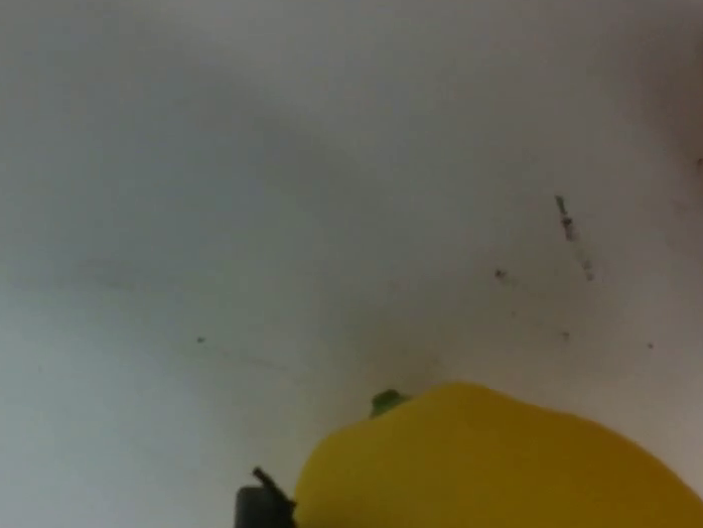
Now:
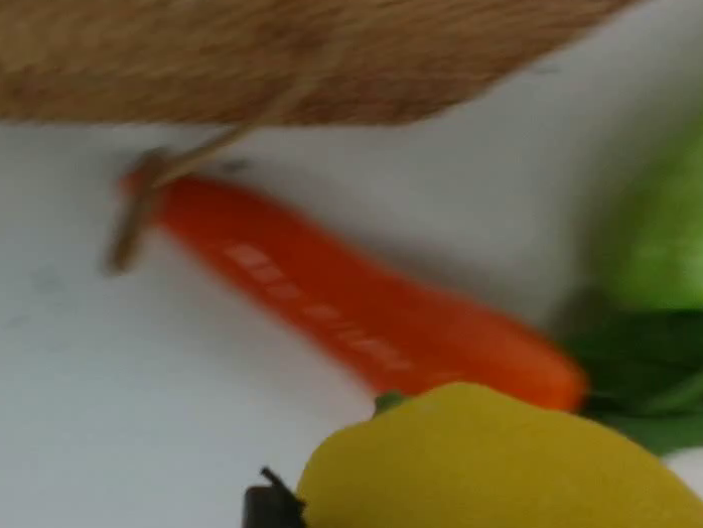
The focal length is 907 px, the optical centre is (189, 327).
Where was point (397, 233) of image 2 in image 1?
out of view
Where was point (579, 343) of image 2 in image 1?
out of view
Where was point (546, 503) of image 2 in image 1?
moved
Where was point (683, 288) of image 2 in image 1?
out of view
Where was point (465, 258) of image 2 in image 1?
out of view
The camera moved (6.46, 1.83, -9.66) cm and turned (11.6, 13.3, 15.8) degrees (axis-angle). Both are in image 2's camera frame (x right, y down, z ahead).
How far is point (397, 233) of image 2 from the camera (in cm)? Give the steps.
Same point in image 1: out of view, so can't triangulate
Depth by eye: about 28.6 cm
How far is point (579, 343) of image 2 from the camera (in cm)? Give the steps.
Same point in image 1: out of view, so can't triangulate
Depth by eye: about 27.7 cm
